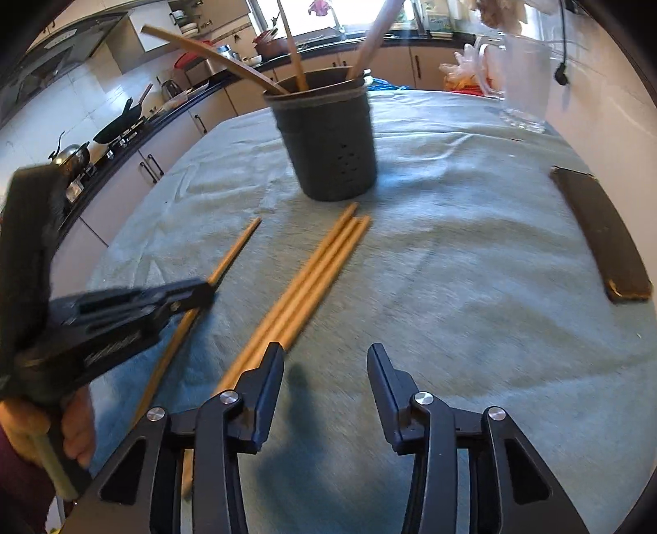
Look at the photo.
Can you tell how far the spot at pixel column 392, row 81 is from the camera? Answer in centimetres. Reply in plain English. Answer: Measured from the camera, the spot at pixel column 392, row 81 is 94.4 cm away.
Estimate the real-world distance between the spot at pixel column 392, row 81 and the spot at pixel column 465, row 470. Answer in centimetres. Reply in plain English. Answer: From the spot at pixel column 392, row 81 to the spot at pixel column 465, row 470 it is 144.1 cm.
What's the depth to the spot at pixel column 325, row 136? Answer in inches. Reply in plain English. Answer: The range from the camera to the spot at pixel column 325, row 136 is 6.1 in.
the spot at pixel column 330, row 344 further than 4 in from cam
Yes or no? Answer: yes
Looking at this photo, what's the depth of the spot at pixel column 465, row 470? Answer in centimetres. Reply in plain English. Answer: The spot at pixel column 465, row 470 sits 8.3 cm from the camera.
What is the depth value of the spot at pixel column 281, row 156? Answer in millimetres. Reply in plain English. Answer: Seen from the camera, the spot at pixel column 281, row 156 lies at a depth of 282 mm.
